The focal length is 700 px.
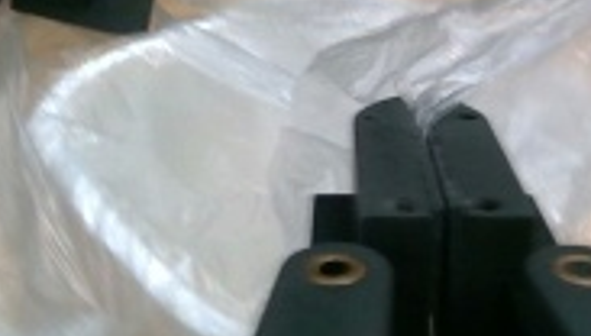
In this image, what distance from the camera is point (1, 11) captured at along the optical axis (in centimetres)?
21.5

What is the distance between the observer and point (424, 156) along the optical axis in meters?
0.095

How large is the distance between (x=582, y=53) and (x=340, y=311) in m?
0.118

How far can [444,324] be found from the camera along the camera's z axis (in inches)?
3.26

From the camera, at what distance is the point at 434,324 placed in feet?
0.272

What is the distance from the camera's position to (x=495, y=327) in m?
0.080

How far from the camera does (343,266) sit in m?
0.074

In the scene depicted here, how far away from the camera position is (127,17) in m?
0.211

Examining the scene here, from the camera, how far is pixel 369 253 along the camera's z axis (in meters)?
0.074

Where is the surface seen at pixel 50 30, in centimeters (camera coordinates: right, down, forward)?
(-7.3, -4.2, 21.5)

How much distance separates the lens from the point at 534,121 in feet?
0.485

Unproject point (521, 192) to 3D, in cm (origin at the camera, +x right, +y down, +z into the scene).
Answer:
(2.7, 0.3, 8.1)

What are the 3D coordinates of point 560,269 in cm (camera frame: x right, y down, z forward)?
(2.7, 1.0, 7.1)
